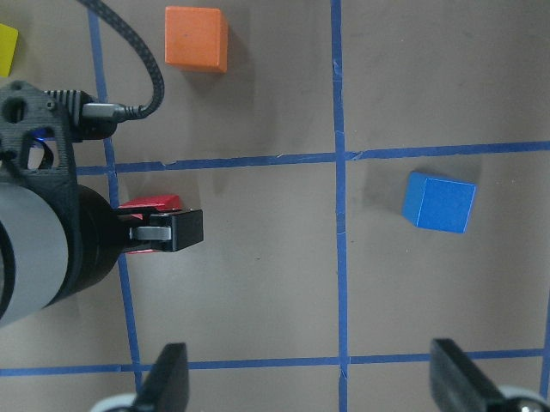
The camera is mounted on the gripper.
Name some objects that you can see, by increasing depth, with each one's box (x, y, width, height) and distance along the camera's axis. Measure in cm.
- orange cube: [165, 6, 64, 67], 35.5 cm
- blue cube: [402, 172, 74, 61], 38.0 cm
- yellow cube: [0, 23, 18, 54], 39.1 cm

